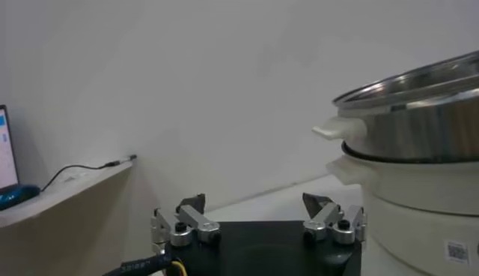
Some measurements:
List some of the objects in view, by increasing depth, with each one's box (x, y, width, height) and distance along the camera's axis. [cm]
1. blue computer mouse: [0, 184, 40, 27]; 46.4 cm
2. laptop: [0, 105, 40, 105]; 46.9 cm

